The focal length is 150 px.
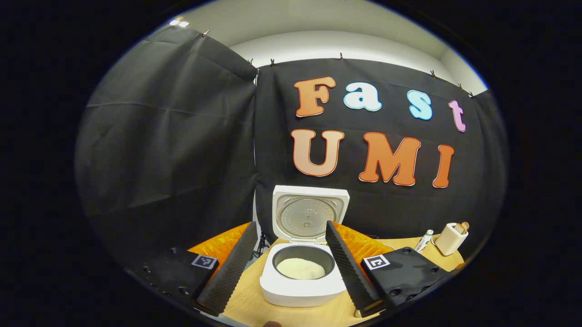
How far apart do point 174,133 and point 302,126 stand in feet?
2.479

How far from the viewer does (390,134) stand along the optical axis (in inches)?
27.70

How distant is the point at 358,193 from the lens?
797 mm

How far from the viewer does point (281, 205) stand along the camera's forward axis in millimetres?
449

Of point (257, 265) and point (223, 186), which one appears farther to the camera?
point (223, 186)

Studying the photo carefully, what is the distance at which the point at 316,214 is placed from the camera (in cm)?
45.1

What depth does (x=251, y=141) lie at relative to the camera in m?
1.024

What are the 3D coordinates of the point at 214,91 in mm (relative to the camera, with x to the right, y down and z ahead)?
(-436, -463, 628)

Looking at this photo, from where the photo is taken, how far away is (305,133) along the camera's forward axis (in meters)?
0.925

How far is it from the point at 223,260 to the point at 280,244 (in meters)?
0.480

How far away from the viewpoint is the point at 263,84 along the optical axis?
100.5cm

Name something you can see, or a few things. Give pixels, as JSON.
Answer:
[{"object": "rice cooker", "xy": [303, 281]}, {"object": "tabletop", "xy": [254, 302]}]

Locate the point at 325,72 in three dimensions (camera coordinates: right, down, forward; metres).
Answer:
(0.233, -0.755, 0.825)

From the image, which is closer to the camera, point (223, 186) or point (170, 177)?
point (170, 177)

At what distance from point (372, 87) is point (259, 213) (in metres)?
1.335

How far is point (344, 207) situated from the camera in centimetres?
42.4

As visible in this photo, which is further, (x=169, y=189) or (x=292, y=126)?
(x=292, y=126)

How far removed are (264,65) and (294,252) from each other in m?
1.485
